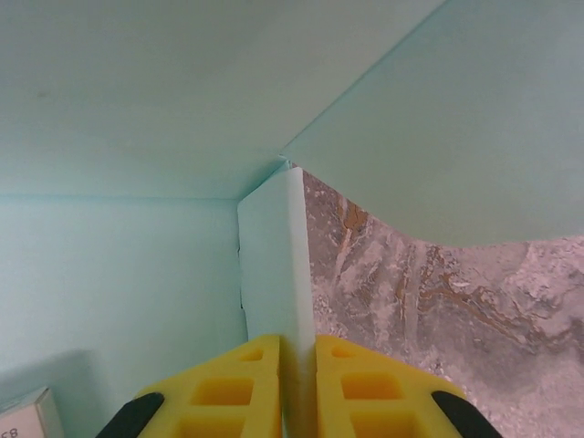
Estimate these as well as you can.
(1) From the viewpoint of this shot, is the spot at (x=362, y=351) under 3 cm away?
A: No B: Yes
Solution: A: No
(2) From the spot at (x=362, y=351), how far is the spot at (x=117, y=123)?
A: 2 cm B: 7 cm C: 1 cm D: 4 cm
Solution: B: 7 cm
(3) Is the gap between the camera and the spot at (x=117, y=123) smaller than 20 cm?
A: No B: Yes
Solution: B: Yes
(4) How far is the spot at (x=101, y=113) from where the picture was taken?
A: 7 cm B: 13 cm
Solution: A: 7 cm
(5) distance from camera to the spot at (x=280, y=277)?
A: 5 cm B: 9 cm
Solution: B: 9 cm
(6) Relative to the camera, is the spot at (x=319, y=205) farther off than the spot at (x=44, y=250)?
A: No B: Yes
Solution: B: Yes
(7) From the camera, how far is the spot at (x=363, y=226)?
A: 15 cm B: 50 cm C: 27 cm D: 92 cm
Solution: A: 15 cm
